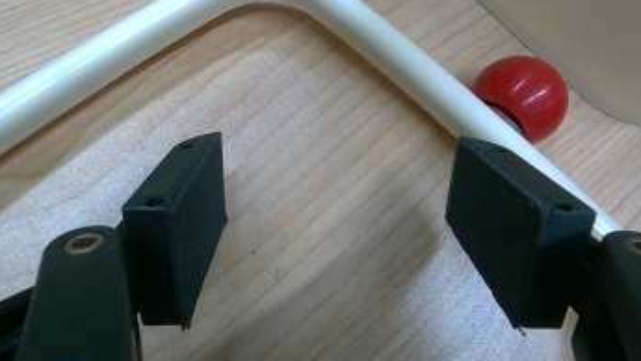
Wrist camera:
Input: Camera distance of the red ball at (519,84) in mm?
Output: 106
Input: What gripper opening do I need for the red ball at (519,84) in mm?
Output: 23
